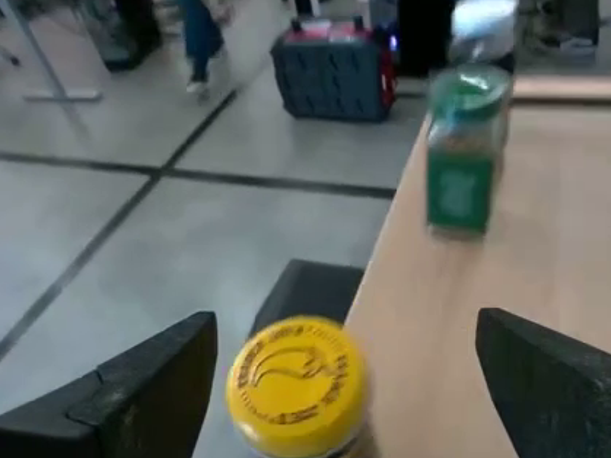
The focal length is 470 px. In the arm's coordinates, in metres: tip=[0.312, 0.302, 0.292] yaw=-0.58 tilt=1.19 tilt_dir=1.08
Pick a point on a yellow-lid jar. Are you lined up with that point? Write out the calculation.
Yellow-lid jar: pixel (296, 397)
Where the gripper would land if it went straight down: below the image
Gap right in the image: about -0.024 m
Gap up in the image: about 0.011 m
Image right, in the arm's axes = (cos(yaw), sin(yaw)) = (cos(-0.58), sin(-0.58)) = (0.836, -0.548)
Image up, in the arm's axes = (-sin(yaw), cos(yaw)) = (0.548, 0.836)
Move = gap right * image right + gap up * image up = -0.024 * (0.836, -0.548) + 0.011 * (0.548, 0.836) = (-0.014, 0.022) m
Target = tip + move = (0.312, 0.302) + (-0.014, 0.022) = (0.298, 0.324) m
Length of the move = sqrt((-0.014)^2 + 0.022^2) = 0.026 m
Lined up (within 0.02 m)? 0.026 >= 0.02, so no
